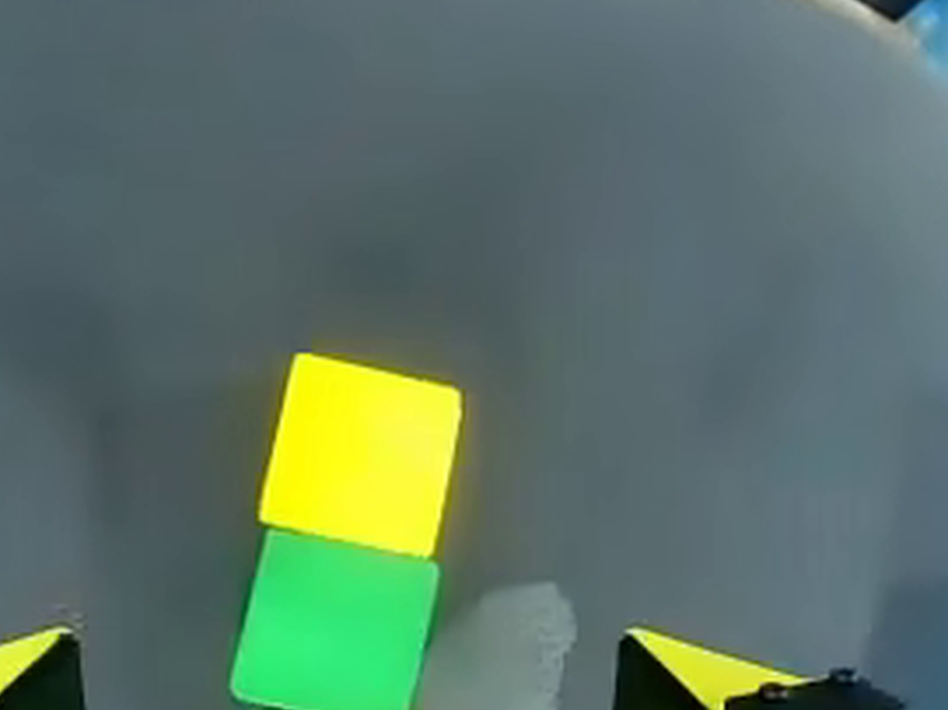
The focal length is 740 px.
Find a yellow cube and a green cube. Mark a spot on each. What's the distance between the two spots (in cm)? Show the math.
Yellow cube: at (365, 435), depth ≈ 12.1 cm
Green cube: at (341, 610), depth ≈ 11.4 cm
Offset in the image plane ≈ 2.8 cm
Depth offset = 12.1 − 11.4 = 0.7 cm
Straight-line distance = √(offset in the image plane² + depth offset²) = √(2.8² + 0.7²) = 2.9 cm
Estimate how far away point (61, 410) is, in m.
0.142
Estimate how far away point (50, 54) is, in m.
0.159
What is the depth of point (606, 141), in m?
0.173
